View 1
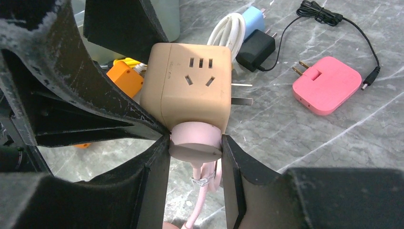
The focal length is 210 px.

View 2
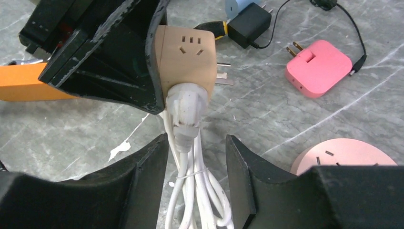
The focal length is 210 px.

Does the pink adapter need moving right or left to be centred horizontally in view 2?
left
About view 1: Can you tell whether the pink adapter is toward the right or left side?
right
